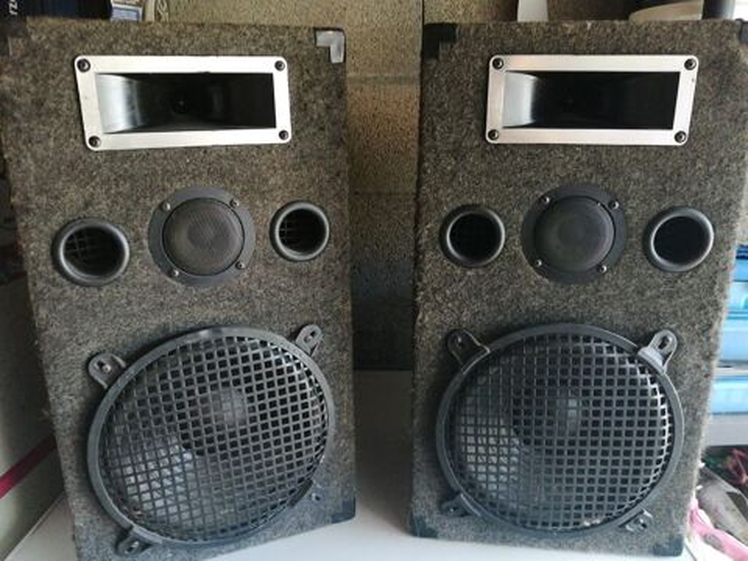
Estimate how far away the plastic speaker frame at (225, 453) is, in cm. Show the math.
Opposite edges: (86, 438), (333, 438)
Actual size ≈ 27.8 cm
Size in pixels = 333 - 86 = 247 px
Focal length ≈ 560 px
Depth = focal length · actual size / size in pixels = 560 · 27.8 / 247 = 63.0 cm
